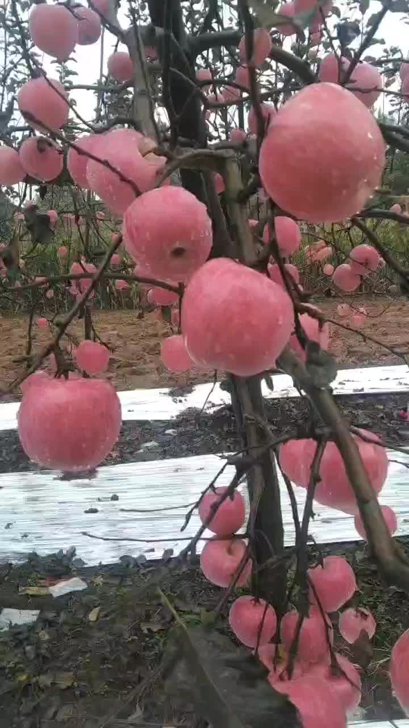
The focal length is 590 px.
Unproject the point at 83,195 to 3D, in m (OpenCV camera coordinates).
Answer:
(-0.26, -0.36, 1.28)

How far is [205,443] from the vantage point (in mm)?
2029

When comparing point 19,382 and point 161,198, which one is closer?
point 161,198

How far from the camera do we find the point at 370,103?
29.0 inches

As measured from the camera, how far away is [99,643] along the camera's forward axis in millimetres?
1143

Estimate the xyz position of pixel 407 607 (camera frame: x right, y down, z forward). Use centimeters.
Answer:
(41, 49, 118)

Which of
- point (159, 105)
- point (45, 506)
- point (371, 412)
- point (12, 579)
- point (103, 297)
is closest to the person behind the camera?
point (159, 105)

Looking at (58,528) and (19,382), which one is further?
(58,528)

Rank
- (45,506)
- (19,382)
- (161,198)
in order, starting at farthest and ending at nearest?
(45,506)
(19,382)
(161,198)

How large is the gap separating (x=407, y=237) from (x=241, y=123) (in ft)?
11.9

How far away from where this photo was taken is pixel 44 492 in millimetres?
1682

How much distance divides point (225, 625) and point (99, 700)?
26cm

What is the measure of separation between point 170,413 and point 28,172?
165cm

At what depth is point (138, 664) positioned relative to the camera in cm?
110

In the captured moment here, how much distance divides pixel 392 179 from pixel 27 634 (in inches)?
42.3

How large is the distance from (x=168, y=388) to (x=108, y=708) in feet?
6.22

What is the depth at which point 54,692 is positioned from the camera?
1.04 meters

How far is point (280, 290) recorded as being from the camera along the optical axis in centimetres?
37

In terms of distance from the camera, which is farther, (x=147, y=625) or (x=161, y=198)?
(x=147, y=625)

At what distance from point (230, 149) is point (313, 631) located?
47 centimetres

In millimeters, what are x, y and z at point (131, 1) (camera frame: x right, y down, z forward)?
(-71, -353, 575)

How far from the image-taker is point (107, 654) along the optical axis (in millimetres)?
1122

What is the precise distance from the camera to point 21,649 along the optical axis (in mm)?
1127
